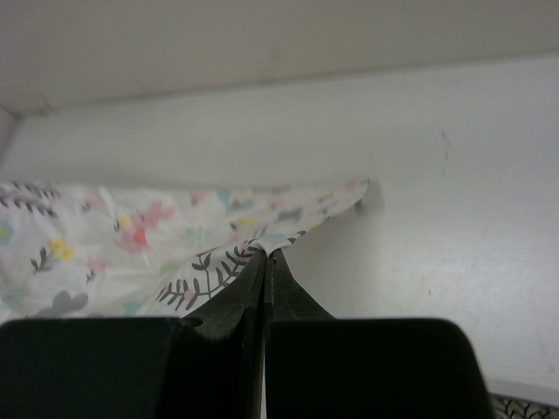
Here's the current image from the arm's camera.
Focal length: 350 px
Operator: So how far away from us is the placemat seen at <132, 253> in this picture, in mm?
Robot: 480 millimetres
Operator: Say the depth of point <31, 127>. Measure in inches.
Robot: 29.4 inches
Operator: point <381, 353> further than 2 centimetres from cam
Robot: Yes
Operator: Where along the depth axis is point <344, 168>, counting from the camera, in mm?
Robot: 483 millimetres
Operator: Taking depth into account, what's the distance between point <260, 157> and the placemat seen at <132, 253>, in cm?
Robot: 23.2 centimetres
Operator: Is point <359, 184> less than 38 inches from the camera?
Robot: Yes
